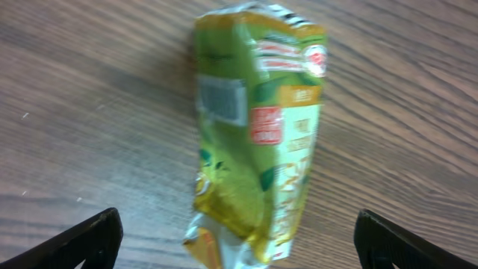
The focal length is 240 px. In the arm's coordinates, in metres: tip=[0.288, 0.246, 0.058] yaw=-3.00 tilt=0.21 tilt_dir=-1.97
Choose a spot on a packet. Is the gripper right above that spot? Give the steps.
Packet: at (261, 51)
Spot straight below the gripper: (231, 194)
Error right in the image ≈ 0.010 m
Error up in the image ≈ 0.065 m
Image right, in the arm's axes = (cos(yaw), sin(yaw)) = (cos(-3.00), sin(-3.00)) = (-0.990, -0.141)
Image up, in the arm's axes = (-sin(yaw), cos(yaw)) = (0.141, -0.990)
Move = error right × image right + error up × image up = 0.010 × (-0.990, -0.141) + 0.065 × (0.141, -0.990) = (-0.001, -0.066) m
Target = tip + move = (0.288, 0.246) + (-0.001, -0.066) = (0.287, 0.180) m
Length of the move = √((-0.001)² + (-0.066)²) = 0.066 m
Lined up (within 0.02 m)? 0.066 ≥ 0.02, so no
